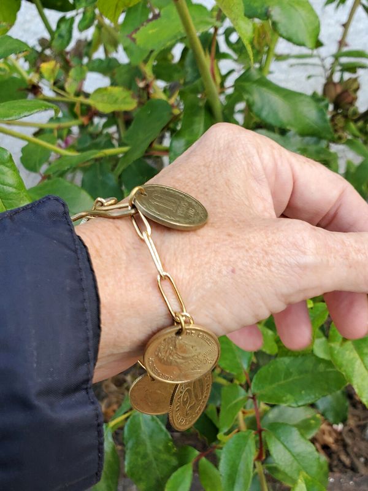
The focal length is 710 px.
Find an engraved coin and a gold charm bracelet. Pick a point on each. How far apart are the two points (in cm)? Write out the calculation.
Engraved coin: at (181, 354), depth ≈ 24.7 cm
Gold charm bracelet: at (182, 339), depth ≈ 24.3 cm
Gap across the image ≈ 0.6 cm
Depth gap = 24.7 - 24.3 = 0.4 cm
Total distance = √(gap across the image² + depth gap²) = √(0.6² + 0.4²) = 0.7 cm
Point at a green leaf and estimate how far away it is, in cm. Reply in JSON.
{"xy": [283, 106], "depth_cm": 31.0}
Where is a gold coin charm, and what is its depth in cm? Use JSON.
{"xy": [170, 207], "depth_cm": 25.0}
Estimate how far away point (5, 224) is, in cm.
22.9
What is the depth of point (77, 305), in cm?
22.4
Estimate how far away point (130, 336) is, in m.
0.248
